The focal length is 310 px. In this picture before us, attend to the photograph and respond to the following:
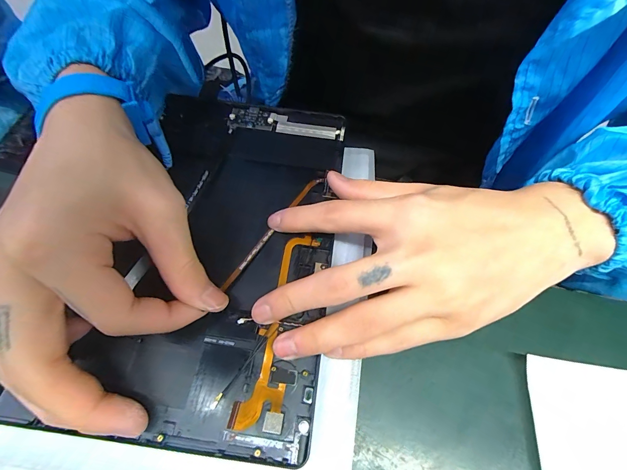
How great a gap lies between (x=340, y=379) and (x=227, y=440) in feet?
0.206

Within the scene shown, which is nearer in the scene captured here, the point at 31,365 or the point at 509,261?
the point at 31,365

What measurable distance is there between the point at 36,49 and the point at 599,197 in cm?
33.1

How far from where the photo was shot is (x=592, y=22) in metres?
0.143

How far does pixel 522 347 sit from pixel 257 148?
21.8 cm

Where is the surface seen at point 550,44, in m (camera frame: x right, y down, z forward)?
(0.122, -0.098, 0.158)

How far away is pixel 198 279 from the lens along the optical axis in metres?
0.160

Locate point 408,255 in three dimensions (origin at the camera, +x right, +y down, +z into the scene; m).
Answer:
(0.048, 0.010, 0.153)

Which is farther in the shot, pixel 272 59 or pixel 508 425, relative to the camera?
pixel 272 59

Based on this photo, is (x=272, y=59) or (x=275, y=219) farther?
(x=272, y=59)

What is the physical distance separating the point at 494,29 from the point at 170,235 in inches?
8.78

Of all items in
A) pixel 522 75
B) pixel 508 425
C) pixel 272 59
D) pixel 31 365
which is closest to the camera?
pixel 31 365

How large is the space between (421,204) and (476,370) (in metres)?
0.099

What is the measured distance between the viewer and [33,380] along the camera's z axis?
0.396 ft

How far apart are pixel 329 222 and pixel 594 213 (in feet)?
0.472

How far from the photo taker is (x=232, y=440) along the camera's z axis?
0.146 meters

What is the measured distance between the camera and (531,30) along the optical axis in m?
0.177

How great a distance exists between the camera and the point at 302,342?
157 millimetres

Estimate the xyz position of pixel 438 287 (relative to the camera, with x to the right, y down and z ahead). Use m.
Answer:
(0.062, 0.026, 0.151)

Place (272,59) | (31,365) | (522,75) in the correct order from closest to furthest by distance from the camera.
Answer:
(31,365) → (522,75) → (272,59)

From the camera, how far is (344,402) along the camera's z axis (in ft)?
0.527

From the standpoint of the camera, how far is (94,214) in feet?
0.419

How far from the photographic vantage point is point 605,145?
18.4cm
